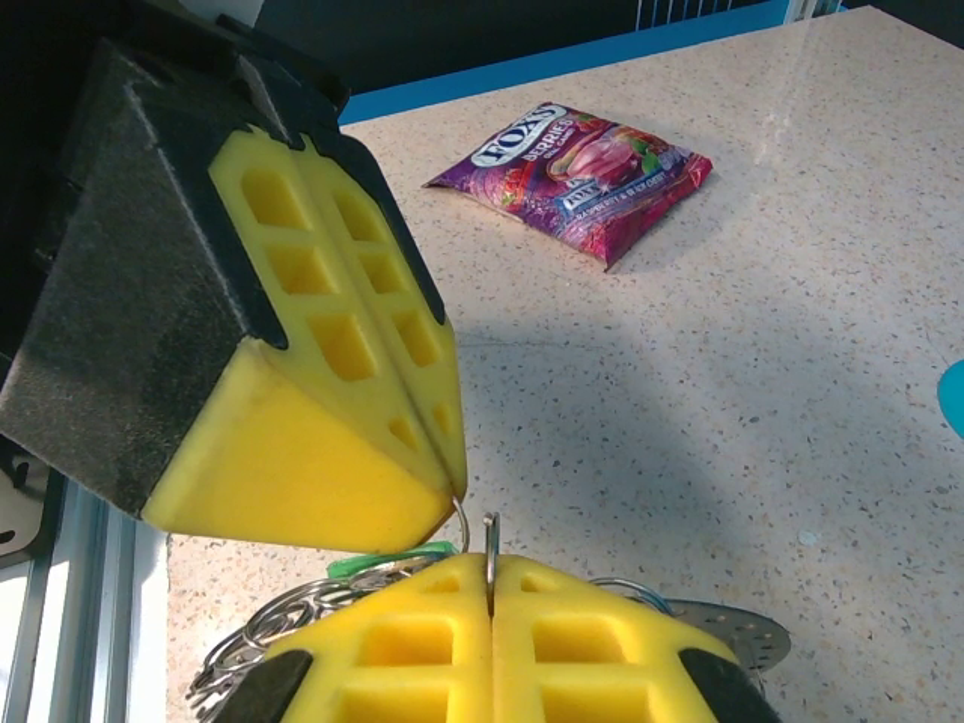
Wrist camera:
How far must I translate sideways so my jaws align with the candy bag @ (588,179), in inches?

Lining my fingers up with the candy bag takes a sideways move of 2.6 in to the right.

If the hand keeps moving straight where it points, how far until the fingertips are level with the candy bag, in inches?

To be level with the candy bag, the gripper must still advance 13.3 in.

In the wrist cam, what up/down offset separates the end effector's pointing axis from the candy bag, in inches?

In the wrist view, the vertical jog that puts the tool tip in line with the candy bag is 0.4 in up.

